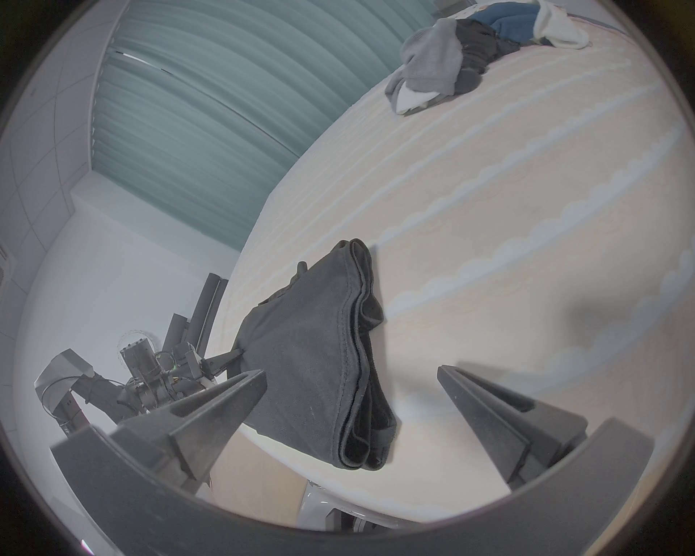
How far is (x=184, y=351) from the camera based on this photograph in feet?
0.876

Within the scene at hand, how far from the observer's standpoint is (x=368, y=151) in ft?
1.066

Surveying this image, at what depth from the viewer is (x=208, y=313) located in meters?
1.884

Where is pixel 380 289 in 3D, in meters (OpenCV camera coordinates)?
(0.030, 0.009, 0.165)

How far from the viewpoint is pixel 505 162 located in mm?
117

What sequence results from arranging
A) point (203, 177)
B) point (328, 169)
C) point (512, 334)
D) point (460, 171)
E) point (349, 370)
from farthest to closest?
point (203, 177) → point (328, 169) → point (460, 171) → point (349, 370) → point (512, 334)

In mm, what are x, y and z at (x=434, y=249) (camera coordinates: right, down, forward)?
(70, -23, 143)

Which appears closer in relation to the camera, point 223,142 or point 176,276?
point 223,142

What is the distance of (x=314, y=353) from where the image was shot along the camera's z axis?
16.1 centimetres

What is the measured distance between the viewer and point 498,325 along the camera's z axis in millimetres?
89

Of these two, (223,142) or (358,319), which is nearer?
(358,319)

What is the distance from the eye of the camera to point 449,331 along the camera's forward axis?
0.110 metres

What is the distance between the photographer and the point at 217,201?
172.2 cm

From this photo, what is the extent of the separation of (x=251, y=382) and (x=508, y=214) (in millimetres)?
189

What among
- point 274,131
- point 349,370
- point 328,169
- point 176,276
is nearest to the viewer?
point 349,370

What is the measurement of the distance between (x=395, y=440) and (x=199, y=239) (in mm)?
2807

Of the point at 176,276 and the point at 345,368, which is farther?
the point at 176,276

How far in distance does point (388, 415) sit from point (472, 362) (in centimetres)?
6.2

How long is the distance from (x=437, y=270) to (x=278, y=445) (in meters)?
0.254

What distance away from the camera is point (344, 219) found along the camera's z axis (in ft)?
0.882

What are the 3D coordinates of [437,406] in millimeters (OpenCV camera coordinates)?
(54, 77, 93)

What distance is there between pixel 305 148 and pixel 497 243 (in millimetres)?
1689

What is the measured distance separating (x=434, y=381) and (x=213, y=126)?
2.038m
